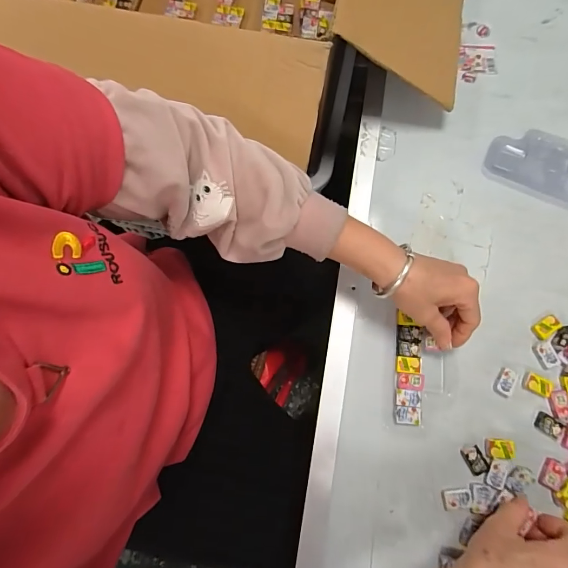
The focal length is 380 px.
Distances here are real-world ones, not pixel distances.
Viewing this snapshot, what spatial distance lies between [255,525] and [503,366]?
1.112ft

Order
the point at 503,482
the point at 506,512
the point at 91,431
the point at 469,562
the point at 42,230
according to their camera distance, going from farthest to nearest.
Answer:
the point at 503,482 > the point at 506,512 > the point at 469,562 > the point at 91,431 > the point at 42,230

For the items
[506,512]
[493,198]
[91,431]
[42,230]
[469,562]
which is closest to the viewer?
[42,230]

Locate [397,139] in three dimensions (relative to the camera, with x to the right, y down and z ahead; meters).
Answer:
(0.141, -0.181, 0.456)

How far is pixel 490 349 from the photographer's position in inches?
16.18

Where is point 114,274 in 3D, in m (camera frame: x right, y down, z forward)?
(-0.113, -0.008, 0.255)

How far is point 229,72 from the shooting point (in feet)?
1.214

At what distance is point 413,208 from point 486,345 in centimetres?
17.4

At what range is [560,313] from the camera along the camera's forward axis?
0.408 metres

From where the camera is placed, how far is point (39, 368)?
0.213 metres

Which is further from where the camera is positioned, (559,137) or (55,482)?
(559,137)

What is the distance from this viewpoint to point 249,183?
0.313m

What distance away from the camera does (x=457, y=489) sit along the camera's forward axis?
14.99 inches

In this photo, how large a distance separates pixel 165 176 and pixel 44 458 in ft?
0.611

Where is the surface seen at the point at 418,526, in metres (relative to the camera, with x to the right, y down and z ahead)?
(0.133, 0.237, 0.383)

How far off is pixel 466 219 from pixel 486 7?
30.9 cm

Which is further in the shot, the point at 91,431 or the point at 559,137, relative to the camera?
the point at 559,137

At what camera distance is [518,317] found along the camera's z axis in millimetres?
414

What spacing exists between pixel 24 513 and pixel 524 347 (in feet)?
1.464

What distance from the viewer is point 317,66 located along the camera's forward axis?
363mm

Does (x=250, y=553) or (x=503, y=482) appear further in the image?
(x=250, y=553)

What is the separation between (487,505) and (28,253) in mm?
443

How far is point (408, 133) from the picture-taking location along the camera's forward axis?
457 millimetres
